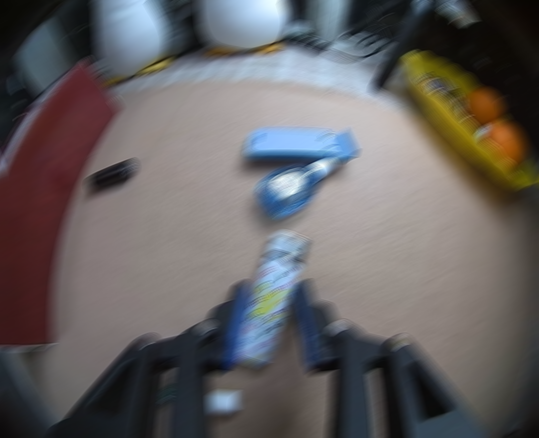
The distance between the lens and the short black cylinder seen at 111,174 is 142 mm.
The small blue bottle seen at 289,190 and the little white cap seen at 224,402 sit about 139 mm from each other.
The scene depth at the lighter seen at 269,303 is 113 mm.
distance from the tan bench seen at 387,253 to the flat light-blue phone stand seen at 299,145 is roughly 100 mm
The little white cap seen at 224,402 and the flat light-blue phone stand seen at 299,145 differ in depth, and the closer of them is the little white cap.
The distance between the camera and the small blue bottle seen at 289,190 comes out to 126 mm.
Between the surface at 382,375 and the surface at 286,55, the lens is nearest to the surface at 382,375.
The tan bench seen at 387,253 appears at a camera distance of 130 mm.
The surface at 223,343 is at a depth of 71 mm.
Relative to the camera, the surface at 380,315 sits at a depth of 119 mm.
